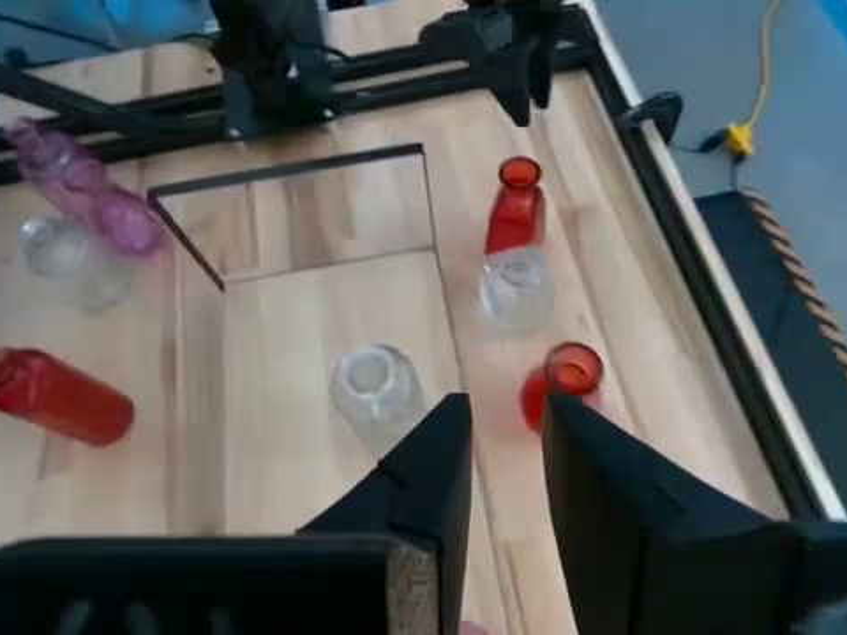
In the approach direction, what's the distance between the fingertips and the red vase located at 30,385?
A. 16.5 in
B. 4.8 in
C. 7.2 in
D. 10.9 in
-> D.
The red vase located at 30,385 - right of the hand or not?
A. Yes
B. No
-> B.
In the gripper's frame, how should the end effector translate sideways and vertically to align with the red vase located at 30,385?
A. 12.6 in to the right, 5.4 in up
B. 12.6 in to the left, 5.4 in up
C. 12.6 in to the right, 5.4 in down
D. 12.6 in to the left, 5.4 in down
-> D.
